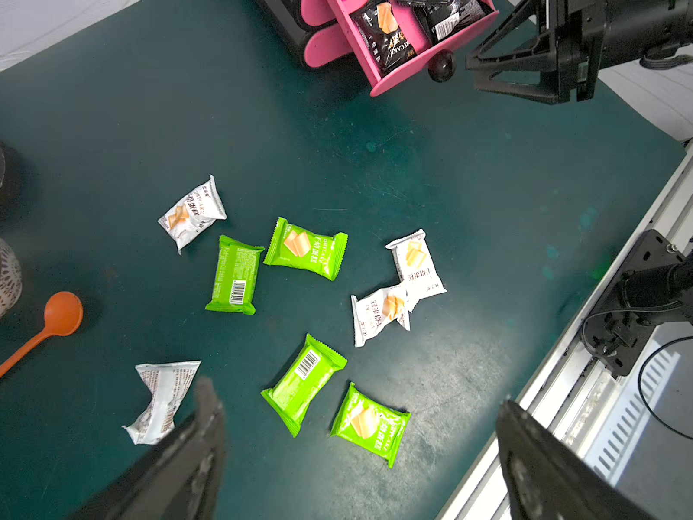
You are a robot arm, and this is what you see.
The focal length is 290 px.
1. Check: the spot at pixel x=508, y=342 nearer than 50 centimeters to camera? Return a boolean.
true
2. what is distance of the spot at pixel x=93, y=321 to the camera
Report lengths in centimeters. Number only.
32.9
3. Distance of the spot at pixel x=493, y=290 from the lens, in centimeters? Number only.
36.2
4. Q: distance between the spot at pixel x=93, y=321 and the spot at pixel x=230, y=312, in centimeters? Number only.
14.1
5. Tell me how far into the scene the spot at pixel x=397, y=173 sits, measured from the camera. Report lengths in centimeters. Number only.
39.0
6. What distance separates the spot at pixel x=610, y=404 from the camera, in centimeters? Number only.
33.6
